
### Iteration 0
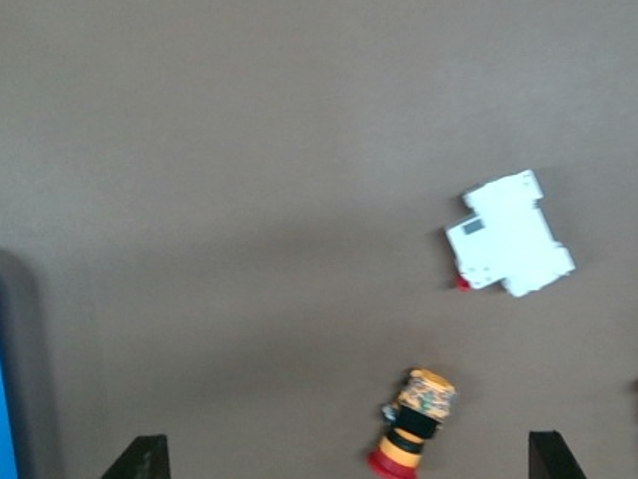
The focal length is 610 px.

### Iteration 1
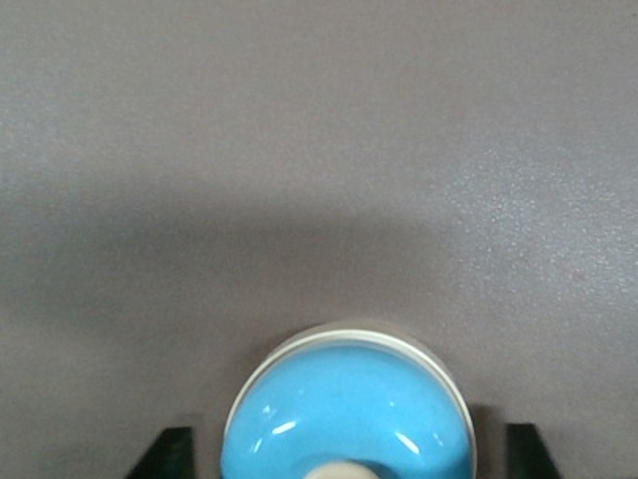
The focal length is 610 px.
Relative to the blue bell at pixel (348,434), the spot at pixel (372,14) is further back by 4 cm.
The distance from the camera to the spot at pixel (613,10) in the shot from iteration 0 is 39 cm.
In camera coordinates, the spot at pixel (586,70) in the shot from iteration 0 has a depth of 40 cm.
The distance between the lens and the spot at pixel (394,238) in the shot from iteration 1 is 16 cm.
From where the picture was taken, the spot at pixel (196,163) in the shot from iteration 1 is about 17 cm away.
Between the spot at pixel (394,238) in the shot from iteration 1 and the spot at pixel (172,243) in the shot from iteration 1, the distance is 6 cm.
